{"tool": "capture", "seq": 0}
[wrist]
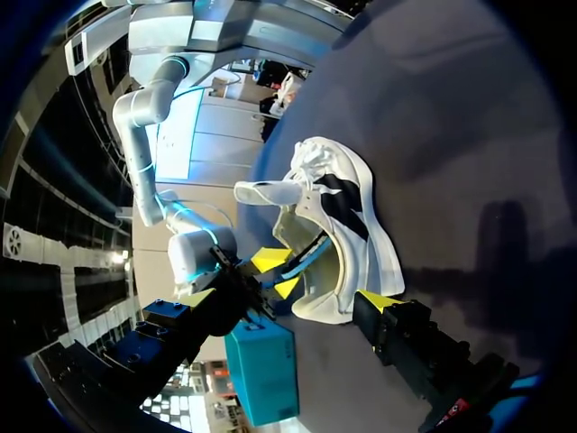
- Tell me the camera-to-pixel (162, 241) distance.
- The depth is 190 cm.
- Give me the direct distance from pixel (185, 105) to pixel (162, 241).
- Roughly 155 cm.
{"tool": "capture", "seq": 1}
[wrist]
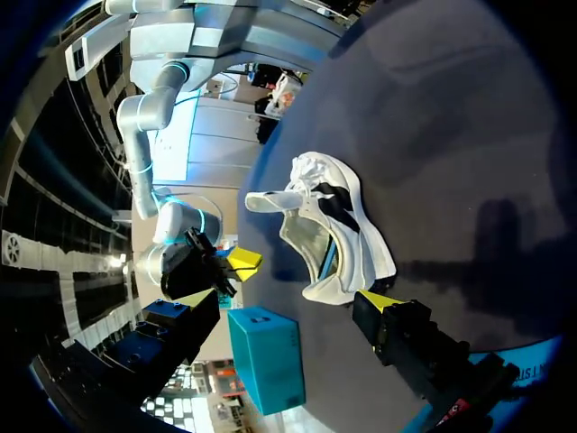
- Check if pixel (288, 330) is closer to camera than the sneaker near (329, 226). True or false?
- False
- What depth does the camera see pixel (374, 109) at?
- Estimated at 25 cm.
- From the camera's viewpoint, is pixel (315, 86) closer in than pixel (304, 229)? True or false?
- False
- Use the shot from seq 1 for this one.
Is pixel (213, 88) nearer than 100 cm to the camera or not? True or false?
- False
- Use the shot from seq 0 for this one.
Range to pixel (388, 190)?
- Maybe 22 cm.
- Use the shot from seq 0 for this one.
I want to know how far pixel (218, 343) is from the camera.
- Somewhere near 214 cm.
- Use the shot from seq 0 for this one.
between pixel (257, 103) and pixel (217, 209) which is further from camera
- Pixel (257, 103) is further.
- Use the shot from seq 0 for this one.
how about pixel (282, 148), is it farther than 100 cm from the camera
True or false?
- False
